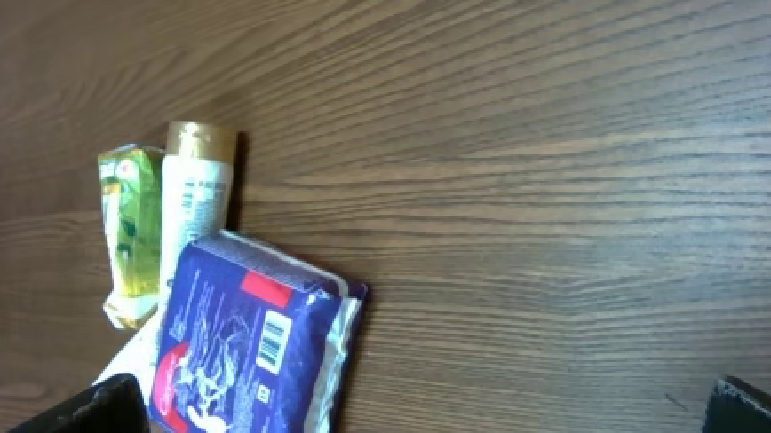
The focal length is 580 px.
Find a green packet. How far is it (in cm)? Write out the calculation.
Pixel: (128, 164)
Edges: (130, 144), (130, 327)
Size in the image = 327 − 144 = 183 px
Real size ≈ 13.5 cm
Depth = focal length × real size / size in the image = 580 × 13.5 / 183 = 42.8 cm
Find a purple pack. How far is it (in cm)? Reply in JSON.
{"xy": [262, 313], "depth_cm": 33.1}
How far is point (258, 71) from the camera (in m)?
0.43
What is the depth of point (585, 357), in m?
0.29
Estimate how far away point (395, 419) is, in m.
0.35
